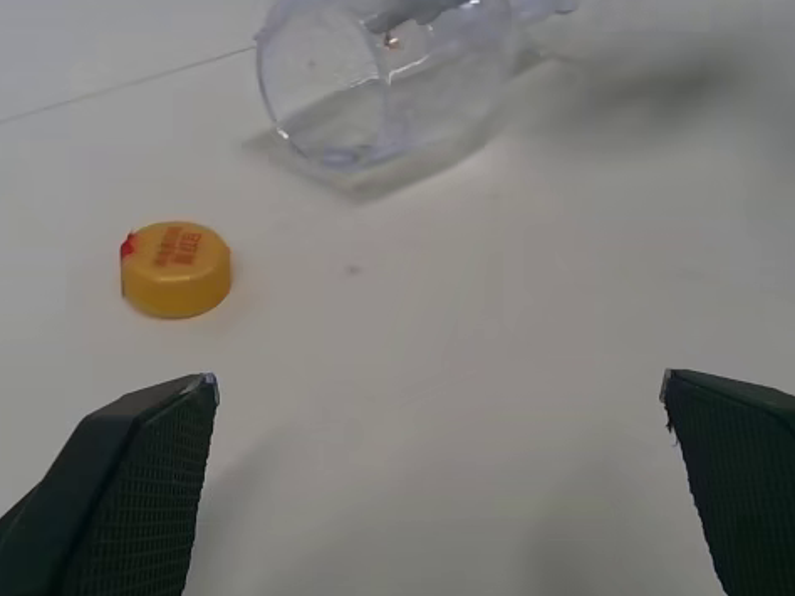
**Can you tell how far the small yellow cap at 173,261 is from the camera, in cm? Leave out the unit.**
17.3

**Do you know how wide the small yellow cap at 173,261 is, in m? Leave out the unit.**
0.028

